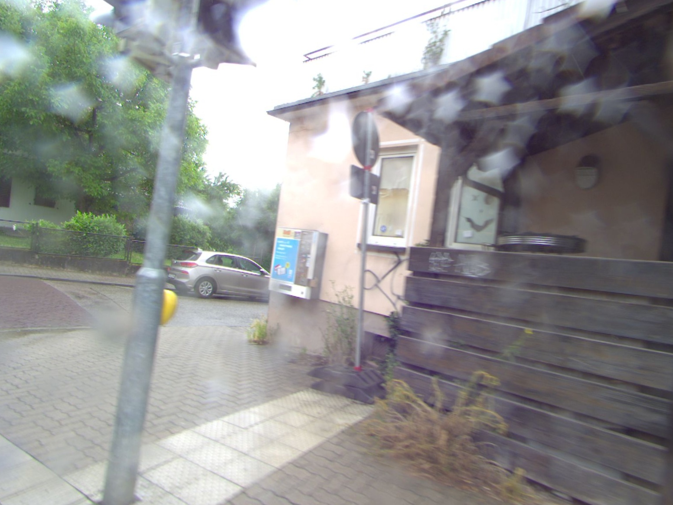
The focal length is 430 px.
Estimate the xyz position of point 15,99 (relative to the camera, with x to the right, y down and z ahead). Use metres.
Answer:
(-11.27, -5.16, 15.58)

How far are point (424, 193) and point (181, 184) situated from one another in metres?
18.8

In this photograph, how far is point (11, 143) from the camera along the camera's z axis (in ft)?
62.8

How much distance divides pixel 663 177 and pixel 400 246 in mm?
3021

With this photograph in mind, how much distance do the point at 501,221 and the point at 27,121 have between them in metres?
22.2

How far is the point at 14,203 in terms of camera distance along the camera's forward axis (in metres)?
22.4

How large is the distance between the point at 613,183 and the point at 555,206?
55 centimetres

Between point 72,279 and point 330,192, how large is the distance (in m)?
9.87

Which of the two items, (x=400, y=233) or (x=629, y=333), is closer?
(x=629, y=333)

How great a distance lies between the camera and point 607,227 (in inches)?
161

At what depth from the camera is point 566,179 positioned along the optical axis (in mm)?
4387

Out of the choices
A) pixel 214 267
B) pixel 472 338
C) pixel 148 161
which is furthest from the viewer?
pixel 148 161

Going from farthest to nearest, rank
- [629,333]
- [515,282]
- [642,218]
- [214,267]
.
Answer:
[214,267], [642,218], [515,282], [629,333]

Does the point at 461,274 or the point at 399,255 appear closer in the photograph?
the point at 461,274

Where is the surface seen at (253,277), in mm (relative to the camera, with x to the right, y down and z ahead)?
(-2720, 808, 14238)

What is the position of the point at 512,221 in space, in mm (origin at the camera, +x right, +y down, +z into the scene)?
(1925, -322, 4604)

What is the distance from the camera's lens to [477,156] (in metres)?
3.35

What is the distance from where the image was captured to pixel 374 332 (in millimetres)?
5975

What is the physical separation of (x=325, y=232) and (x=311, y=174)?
1.02 metres

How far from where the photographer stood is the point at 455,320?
322 cm

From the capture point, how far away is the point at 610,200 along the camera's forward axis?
4.10m

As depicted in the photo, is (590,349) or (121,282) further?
(121,282)

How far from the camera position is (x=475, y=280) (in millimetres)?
3224
